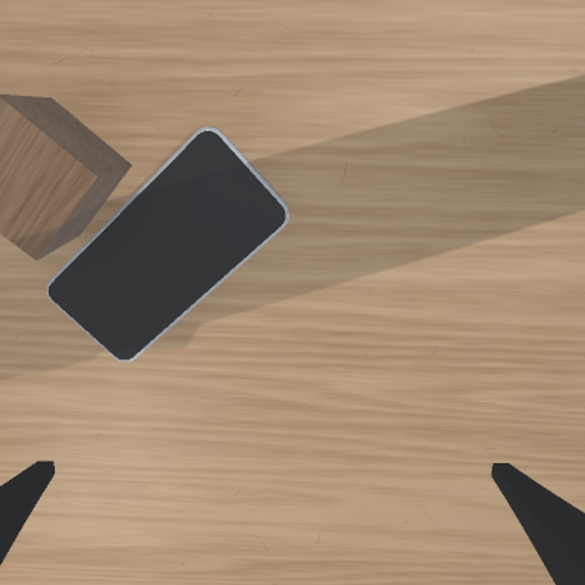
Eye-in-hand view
Say whether the arm needs to shift left or right to align with pixel (137,217).
A) left B) right
=> A)
Estimate the sideways and vertical offset of the phone from the gripper's line of sight.
A) 6.1 centimetres to the right and 2.1 centimetres down B) 6.1 centimetres to the left and 2.1 centimetres up C) 6.1 centimetres to the left and 2.1 centimetres down D) 6.1 centimetres to the right and 2.1 centimetres up
=> B)
Lateral offset, tool tip to the block?
A) 11.3 centimetres to the left B) 11.3 centimetres to the right
=> A)
With depth held fixed, what translation aligns the gripper with pixel (405,489)?
A) 9.7 centimetres to the right and 16.1 centimetres down B) 9.7 centimetres to the left and 16.1 centimetres down C) 9.7 centimetres to the left and 16.1 centimetres up D) 9.7 centimetres to the right and 16.1 centimetres up
=> A)
Looking through the gripper camera, what's the vertical distance between the gripper's aim line and the block?
A) 6.6 centimetres up B) 6.6 centimetres down
=> A)
What's the left/right, up/down, in/out move that gets the jaws onto pixel (134,128)?
A) 7.8 centimetres to the right, 8.7 centimetres up and 18.4 centimetres forward B) 7.8 centimetres to the right, 8.7 centimetres down and 18.4 centimetres forward C) 7.8 centimetres to the left, 8.7 centimetres down and 18.4 centimetres forward D) 7.8 centimetres to the left, 8.7 centimetres up and 18.4 centimetres forward
=> D)
